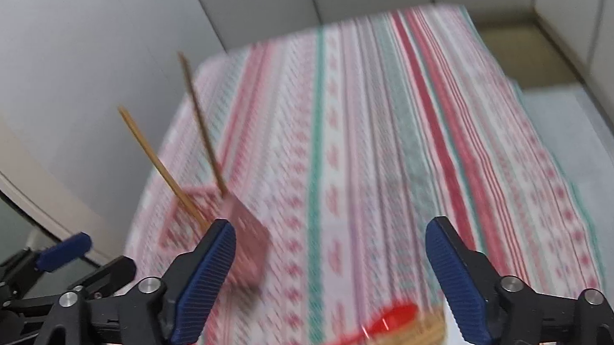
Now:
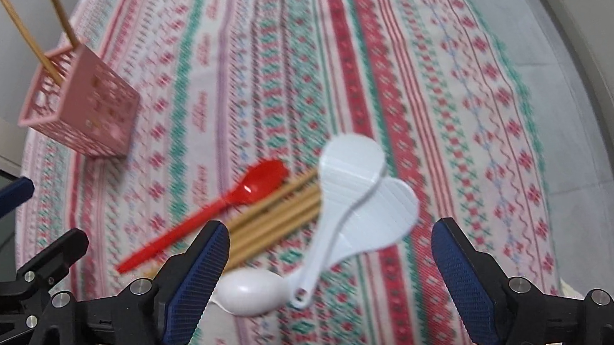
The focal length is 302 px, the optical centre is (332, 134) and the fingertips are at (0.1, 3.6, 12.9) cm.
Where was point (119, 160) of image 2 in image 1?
[251, 290]
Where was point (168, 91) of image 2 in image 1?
[301, 234]
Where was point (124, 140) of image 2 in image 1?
[256, 272]
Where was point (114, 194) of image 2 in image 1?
[246, 319]
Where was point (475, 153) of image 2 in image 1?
[557, 283]
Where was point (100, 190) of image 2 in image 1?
[228, 313]
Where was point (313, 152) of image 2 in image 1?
[437, 294]
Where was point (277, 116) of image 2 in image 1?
[407, 266]
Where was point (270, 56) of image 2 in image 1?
[396, 212]
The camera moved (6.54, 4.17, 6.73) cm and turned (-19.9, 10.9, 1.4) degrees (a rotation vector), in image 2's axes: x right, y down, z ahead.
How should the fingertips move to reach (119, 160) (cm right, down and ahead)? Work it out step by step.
In image 1: (251, 290)
Lens distortion: too large to triangulate
Depth ~ 24.6 cm
Right of the camera ~ -21.2 cm
Down from the camera ~ 2.6 cm
Offset = (right, down, depth) - fingertips = (-21.2, 2.6, 24.6) - (0.1, 3.6, 12.9) = (-21.3, -1.0, 11.7) cm
Between the fingers? no
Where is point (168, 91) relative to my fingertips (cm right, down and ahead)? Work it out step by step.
In image 1: (301, 234)
Lens distortion: too large to triangulate
Depth ~ 26.9 cm
Right of the camera ~ -16.4 cm
Down from the camera ~ -4.3 cm
Offset = (right, down, depth) - fingertips = (-16.4, -4.3, 26.9) - (0.1, 3.6, 12.9) = (-16.5, -7.9, 14.0) cm
Between the fingers? no
